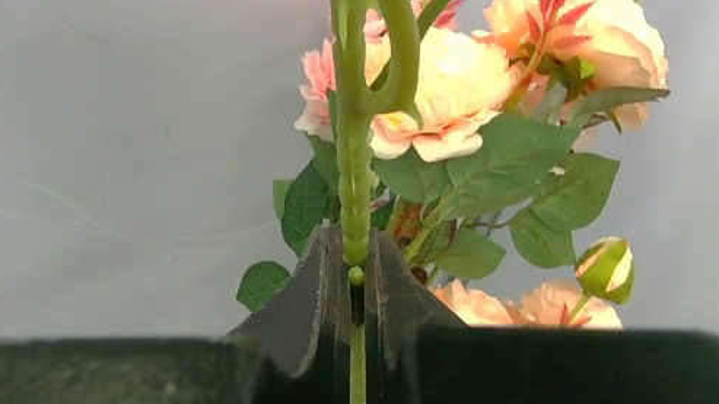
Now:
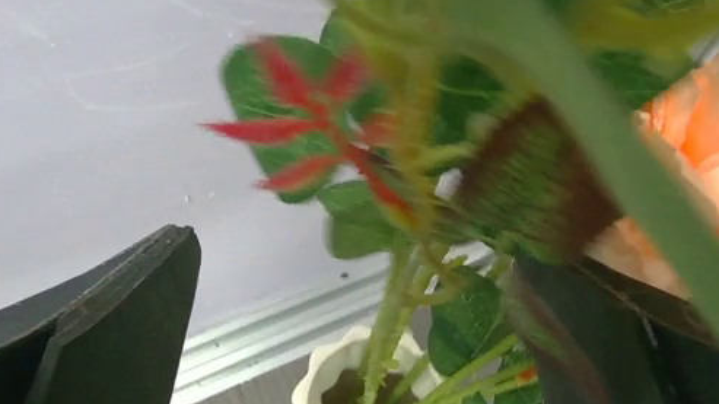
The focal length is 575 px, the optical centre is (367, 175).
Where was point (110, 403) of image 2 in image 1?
on the gripper
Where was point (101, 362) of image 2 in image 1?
on the gripper
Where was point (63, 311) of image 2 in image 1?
on the gripper
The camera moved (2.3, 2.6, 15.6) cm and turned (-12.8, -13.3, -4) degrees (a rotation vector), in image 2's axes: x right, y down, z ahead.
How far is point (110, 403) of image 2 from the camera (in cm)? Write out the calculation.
Same point in image 1: it moves with the camera, so can't triangulate
Depth ≈ 10.0 cm
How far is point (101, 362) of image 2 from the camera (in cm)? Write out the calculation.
Same point in image 1: it moves with the camera, so can't triangulate
Depth ≈ 9.7 cm
